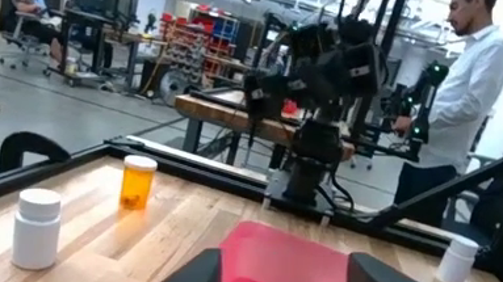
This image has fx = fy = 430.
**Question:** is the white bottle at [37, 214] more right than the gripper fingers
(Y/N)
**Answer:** N

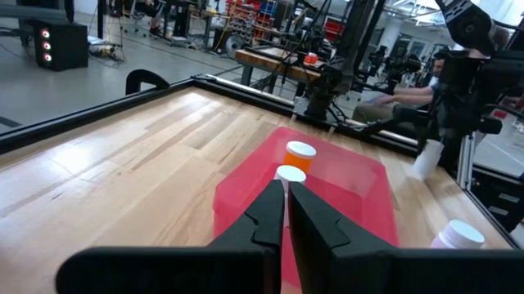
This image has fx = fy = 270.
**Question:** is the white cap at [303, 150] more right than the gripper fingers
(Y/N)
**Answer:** Y

